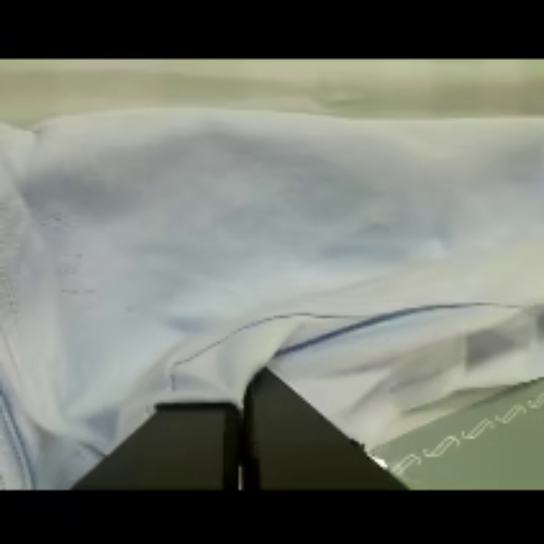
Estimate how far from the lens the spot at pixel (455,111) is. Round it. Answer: 33 centimetres
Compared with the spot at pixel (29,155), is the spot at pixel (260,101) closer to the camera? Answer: no
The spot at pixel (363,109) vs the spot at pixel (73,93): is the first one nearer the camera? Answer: no
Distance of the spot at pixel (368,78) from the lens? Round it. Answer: 29 centimetres
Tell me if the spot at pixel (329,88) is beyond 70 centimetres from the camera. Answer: no
